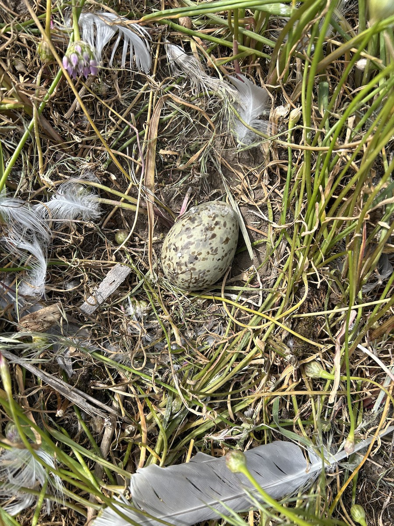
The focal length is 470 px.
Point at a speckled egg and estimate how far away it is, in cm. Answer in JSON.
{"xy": [200, 246], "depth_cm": 35.2}
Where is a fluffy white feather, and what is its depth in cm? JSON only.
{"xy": [108, 29], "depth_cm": 34.4}
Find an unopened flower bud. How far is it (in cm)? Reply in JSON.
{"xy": [79, 60], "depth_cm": 31.0}
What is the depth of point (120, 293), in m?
0.386
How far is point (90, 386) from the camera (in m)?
0.373
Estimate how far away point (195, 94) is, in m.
0.375
